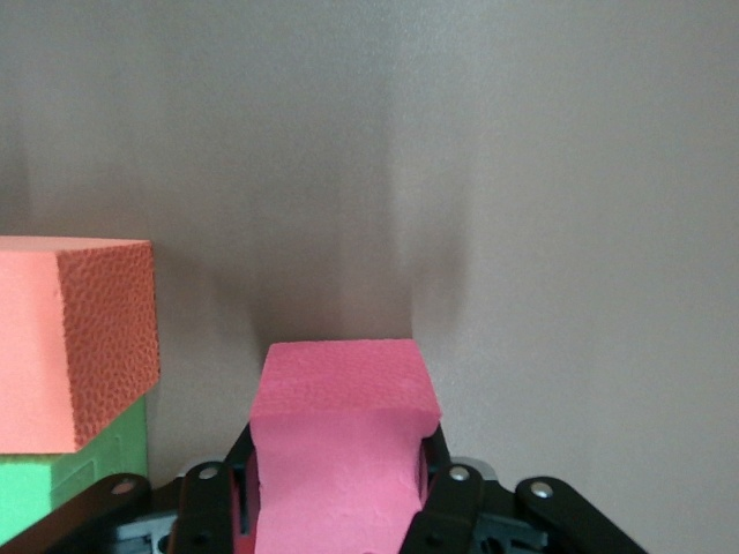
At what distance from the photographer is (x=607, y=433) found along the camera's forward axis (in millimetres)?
199

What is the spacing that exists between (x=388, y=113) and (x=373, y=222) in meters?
0.042

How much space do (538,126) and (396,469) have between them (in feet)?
0.453

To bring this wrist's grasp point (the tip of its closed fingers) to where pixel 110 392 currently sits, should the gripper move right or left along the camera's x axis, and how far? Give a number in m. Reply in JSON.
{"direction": "left", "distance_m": 0.078}

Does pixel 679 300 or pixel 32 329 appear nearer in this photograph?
pixel 32 329

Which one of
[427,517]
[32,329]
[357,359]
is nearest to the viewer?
[427,517]

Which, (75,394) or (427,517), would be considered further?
(75,394)

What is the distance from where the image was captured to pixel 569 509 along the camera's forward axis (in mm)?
99

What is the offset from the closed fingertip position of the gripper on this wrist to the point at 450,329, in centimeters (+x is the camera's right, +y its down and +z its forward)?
(4.3, -4.2, 2.4)

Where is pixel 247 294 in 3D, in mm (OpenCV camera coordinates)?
(-51, 5, 183)

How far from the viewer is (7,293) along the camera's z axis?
0.121m

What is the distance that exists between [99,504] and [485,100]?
177mm

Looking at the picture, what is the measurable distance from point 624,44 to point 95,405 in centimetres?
22.9

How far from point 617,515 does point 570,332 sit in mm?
93

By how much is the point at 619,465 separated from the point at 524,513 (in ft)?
0.423

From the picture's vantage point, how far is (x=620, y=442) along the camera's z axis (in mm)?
200

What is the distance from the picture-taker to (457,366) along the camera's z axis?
19.1 cm

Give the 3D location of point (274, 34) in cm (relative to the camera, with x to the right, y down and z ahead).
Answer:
(-3.7, -9.3, 16.7)

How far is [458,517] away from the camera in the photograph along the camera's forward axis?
0.092 metres

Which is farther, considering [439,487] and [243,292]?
[243,292]

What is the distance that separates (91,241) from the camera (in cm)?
16.3

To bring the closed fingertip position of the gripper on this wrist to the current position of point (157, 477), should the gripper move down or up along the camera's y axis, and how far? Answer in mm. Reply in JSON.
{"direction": "down", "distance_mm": 24}

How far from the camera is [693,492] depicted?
0.676 ft

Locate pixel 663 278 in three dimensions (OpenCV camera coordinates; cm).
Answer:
(12.3, -0.1, 18.9)

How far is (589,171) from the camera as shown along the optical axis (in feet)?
0.591

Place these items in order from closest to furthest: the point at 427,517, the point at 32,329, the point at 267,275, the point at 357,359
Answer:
the point at 427,517 < the point at 32,329 < the point at 357,359 < the point at 267,275

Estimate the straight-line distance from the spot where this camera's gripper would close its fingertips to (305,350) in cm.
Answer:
4.0
